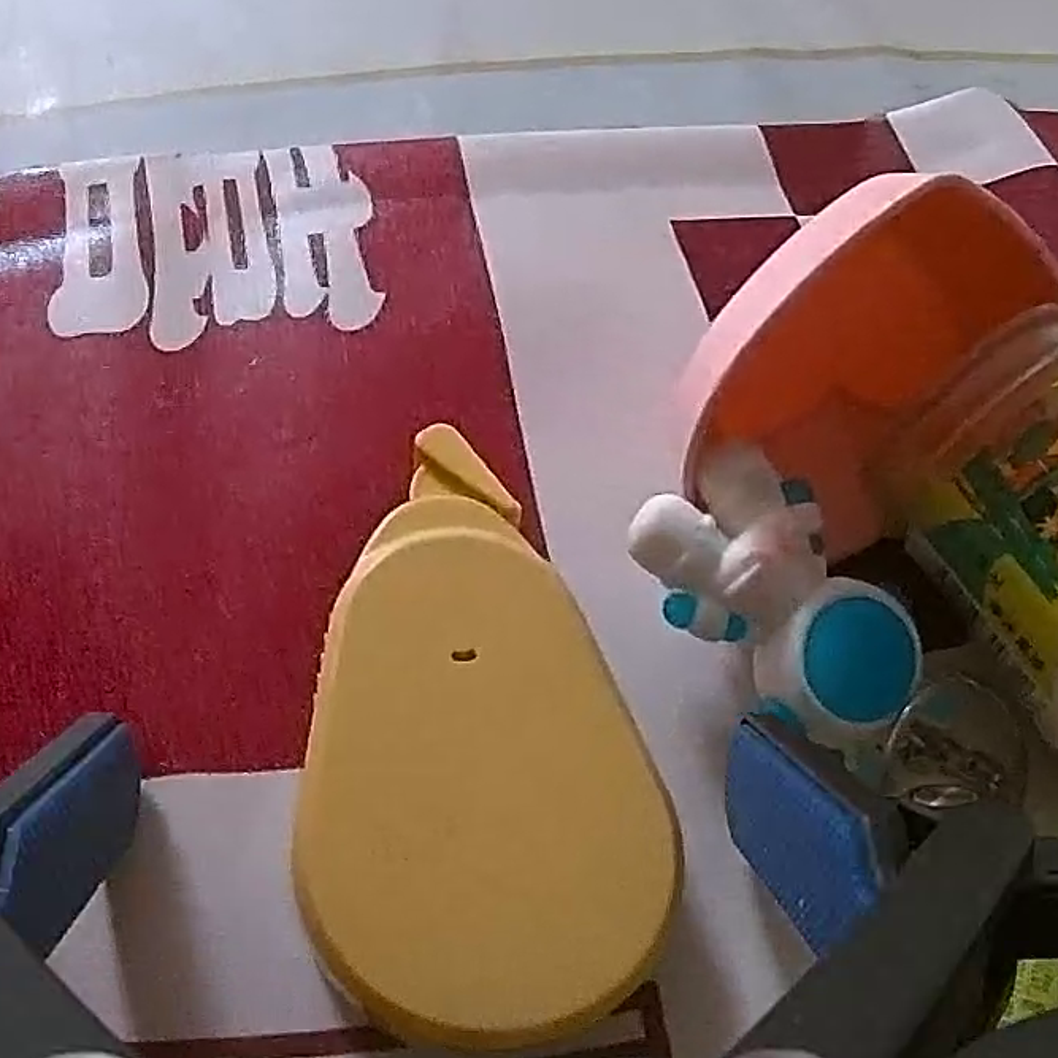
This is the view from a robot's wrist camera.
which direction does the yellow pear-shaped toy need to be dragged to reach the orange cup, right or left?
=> right
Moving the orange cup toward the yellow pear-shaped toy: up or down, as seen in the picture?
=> down
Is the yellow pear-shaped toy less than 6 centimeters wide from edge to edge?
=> yes
